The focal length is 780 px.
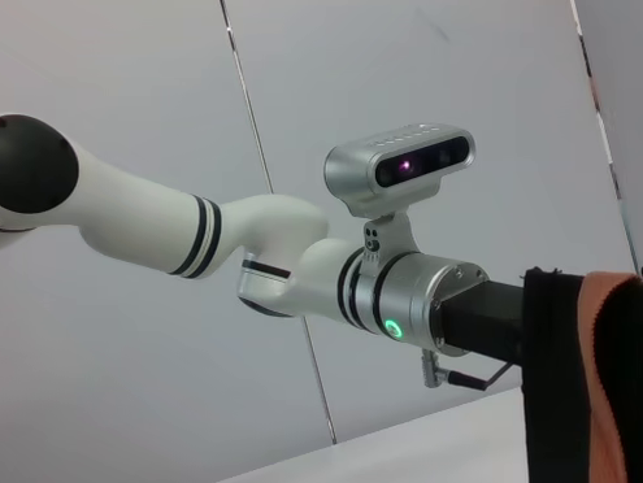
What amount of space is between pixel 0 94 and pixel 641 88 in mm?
701

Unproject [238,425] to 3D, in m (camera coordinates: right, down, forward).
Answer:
(-0.094, 0.208, 0.895)

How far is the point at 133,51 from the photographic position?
874mm

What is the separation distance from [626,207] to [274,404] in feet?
1.596

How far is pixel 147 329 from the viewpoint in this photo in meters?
0.879

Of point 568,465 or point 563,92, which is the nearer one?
point 568,465

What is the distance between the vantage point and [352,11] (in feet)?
2.997

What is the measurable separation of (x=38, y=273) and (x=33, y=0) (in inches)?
11.58

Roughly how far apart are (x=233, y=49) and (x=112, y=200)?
1.316ft

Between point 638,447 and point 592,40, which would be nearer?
point 638,447

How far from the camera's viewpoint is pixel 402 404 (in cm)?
92.4

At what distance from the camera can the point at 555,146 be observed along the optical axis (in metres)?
0.954

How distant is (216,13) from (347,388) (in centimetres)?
45.4

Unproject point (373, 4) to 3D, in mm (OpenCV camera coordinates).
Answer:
(61, -277, 917)

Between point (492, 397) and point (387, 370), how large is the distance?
0.406ft

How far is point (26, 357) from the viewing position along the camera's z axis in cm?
86.0

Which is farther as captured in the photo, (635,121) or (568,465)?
(635,121)

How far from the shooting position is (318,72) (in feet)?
2.979

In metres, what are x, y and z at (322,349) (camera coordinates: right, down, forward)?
(0.002, 0.126, 0.912)

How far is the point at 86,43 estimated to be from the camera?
0.867 m

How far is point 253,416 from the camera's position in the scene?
2.947 ft
